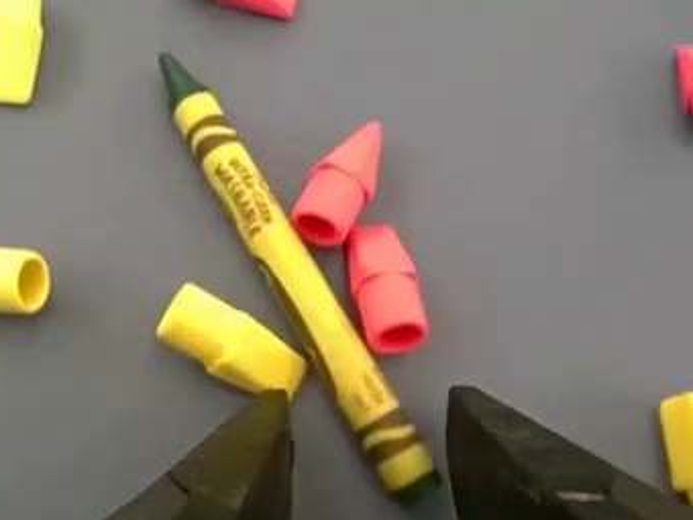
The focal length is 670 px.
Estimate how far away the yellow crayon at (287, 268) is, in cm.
12.1
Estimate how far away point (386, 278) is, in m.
0.112
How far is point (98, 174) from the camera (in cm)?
12.0
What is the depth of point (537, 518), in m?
0.073
